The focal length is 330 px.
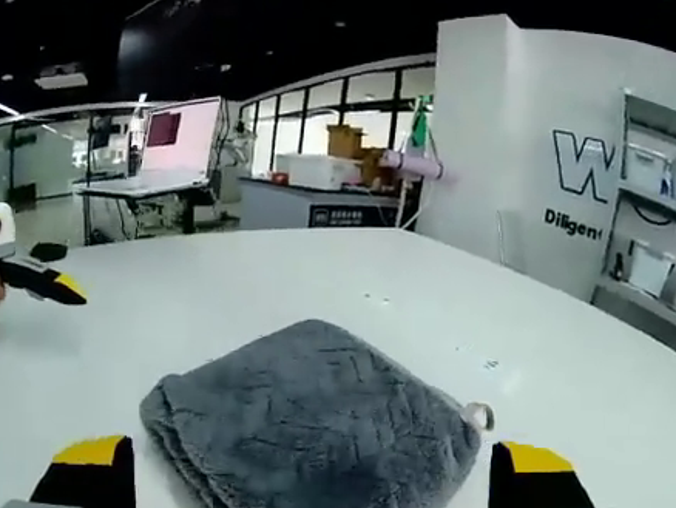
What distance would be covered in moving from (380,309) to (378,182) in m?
2.541

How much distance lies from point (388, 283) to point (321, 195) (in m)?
1.807

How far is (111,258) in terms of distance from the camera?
1.796ft

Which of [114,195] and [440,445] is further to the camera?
[114,195]

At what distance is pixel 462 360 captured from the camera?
0.371 m

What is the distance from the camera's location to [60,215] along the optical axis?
380.8cm

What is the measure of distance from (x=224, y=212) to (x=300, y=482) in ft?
16.467

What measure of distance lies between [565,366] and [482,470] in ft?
0.916

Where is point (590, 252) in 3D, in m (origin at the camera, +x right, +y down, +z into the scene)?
(1.899, -0.072, 1.917)

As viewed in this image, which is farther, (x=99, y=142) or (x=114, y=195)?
(x=99, y=142)

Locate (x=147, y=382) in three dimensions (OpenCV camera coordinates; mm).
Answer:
(-177, 117, 250)

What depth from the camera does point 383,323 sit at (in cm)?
44.7

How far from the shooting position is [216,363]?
0.664 feet

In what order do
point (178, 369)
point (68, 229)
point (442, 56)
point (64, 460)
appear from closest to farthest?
point (64, 460)
point (178, 369)
point (442, 56)
point (68, 229)

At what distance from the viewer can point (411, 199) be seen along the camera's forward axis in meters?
2.861

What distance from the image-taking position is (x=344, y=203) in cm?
253.7

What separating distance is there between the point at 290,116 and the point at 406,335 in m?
6.030

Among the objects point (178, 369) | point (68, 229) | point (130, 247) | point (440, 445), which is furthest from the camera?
point (68, 229)

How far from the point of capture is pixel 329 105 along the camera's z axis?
4.851m

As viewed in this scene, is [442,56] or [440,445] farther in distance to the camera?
[442,56]

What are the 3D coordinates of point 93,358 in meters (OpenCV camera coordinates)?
(-0.255, 0.104, 0.258)

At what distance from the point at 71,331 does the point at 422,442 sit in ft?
1.300

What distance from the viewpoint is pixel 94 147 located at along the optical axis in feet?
8.459
